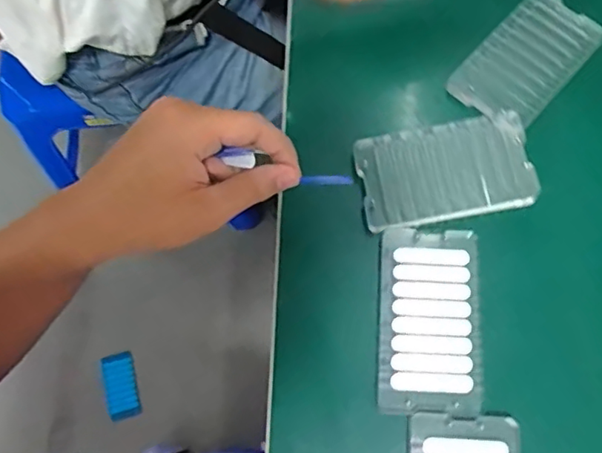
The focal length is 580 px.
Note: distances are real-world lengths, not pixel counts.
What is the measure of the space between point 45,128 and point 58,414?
21.78 inches

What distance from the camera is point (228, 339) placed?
1143 mm

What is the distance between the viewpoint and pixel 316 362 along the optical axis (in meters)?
0.38

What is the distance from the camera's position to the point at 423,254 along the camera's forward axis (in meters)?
0.39

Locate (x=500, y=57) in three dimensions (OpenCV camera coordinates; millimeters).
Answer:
(154, -131, 436)

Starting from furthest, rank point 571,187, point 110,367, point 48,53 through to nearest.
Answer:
point 110,367, point 48,53, point 571,187

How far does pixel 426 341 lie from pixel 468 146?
14.3 cm

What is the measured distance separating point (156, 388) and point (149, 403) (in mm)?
30

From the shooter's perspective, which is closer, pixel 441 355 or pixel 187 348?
pixel 441 355

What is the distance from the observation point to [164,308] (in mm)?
1134

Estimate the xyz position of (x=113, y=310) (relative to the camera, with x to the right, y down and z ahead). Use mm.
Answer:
(-350, 157, 1119)

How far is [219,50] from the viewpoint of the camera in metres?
0.69

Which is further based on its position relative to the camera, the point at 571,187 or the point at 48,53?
the point at 48,53

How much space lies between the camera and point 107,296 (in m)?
1.11

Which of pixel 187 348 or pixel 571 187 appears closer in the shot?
pixel 571 187

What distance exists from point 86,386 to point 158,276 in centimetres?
24.0

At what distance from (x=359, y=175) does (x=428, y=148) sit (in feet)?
0.17

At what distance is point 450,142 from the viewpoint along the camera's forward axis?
0.41m

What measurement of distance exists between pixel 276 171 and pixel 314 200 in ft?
0.26

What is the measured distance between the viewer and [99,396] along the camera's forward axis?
111.3cm

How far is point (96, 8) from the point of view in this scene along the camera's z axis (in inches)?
21.95

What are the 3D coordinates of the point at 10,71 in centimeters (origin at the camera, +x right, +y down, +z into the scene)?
(-37.5, -20.0, 78.5)

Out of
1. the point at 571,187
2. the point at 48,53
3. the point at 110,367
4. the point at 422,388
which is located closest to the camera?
the point at 422,388
